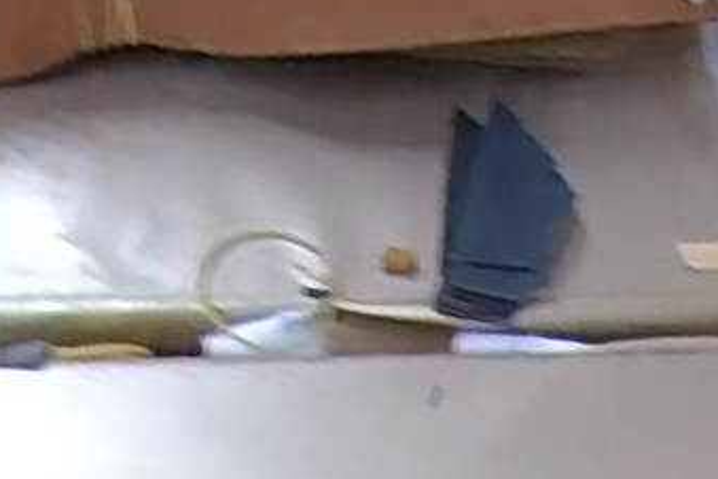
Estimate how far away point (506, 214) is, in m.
0.39
